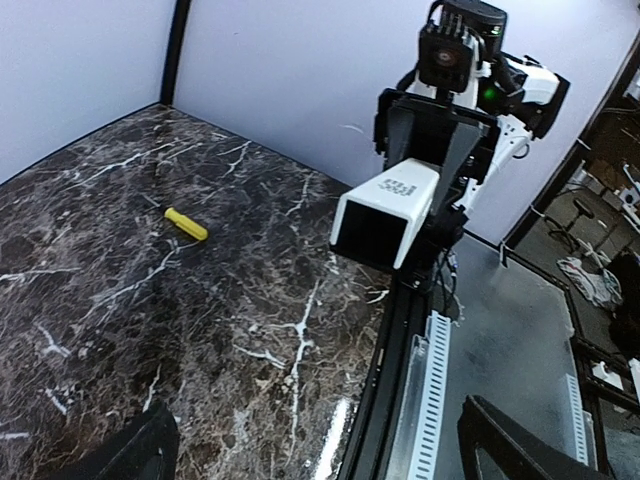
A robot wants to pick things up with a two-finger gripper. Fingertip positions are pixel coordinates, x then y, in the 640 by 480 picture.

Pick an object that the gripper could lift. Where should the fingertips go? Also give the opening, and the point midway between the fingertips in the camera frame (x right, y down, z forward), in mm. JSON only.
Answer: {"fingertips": [[172, 236], [195, 217]], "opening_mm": 61, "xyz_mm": [-205, -23, 526]}

